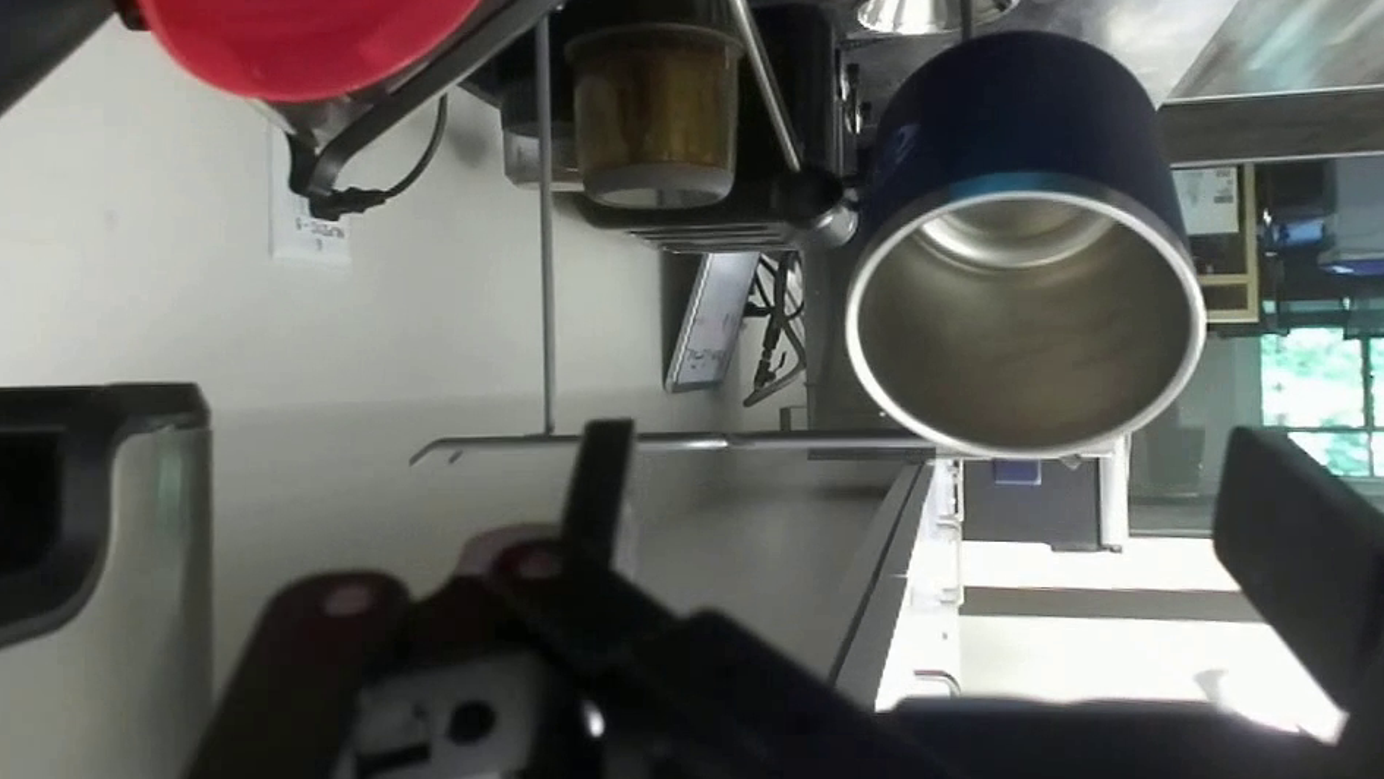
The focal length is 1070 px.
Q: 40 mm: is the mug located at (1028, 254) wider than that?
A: yes
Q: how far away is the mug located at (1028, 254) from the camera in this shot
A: Depth: 32.6 cm.
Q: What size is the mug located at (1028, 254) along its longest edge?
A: It's about 12.1 cm long.
